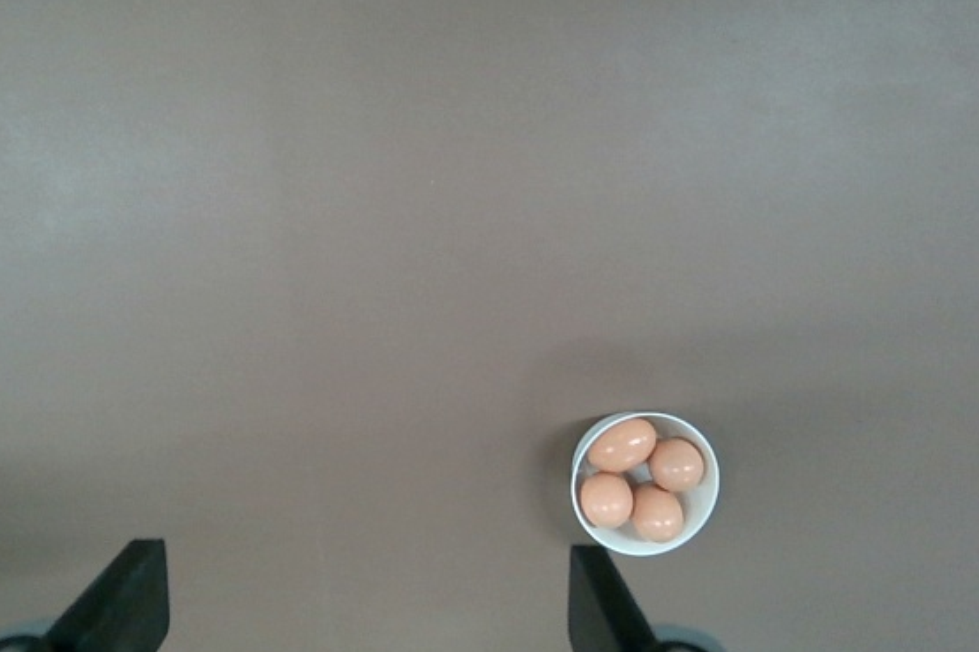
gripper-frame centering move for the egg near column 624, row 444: 17.5 centimetres to the right and 8.8 centimetres down
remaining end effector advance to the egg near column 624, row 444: 36.2 centimetres
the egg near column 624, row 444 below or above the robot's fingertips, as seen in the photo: above
